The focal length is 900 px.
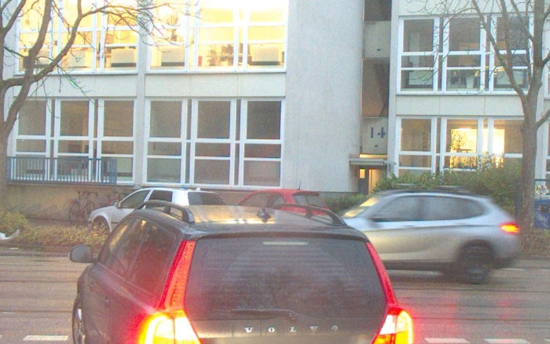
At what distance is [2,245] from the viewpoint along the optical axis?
66.6 feet

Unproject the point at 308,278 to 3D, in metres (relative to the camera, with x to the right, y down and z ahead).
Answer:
(0.19, 0.57, 5.10)

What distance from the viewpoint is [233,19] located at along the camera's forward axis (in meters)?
30.1

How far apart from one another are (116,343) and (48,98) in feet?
95.7

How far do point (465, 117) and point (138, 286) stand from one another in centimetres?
3059

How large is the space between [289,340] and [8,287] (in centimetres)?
892

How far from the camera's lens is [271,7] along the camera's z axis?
3360cm

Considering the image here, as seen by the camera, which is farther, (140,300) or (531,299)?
(531,299)

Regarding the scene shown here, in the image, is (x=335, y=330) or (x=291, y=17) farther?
(x=291, y=17)

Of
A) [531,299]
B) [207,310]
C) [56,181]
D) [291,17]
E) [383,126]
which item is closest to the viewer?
[207,310]

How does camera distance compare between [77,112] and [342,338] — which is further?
[77,112]

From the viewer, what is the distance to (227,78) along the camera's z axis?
99.1 ft

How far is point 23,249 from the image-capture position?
19824 mm

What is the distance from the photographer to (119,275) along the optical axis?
4973 mm

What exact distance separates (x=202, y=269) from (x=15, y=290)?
8.33 m

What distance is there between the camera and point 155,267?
487 cm

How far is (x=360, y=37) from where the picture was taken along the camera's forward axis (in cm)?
3619

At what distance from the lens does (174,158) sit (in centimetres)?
3092

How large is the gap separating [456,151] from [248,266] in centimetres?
3570

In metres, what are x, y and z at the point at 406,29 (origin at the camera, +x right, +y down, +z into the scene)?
(5.25, -5.45, 35.88)

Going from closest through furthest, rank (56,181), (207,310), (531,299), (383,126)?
(207,310) → (531,299) → (56,181) → (383,126)

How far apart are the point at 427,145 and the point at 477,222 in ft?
78.3

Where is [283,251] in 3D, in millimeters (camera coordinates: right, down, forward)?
(47, 431, 5065)
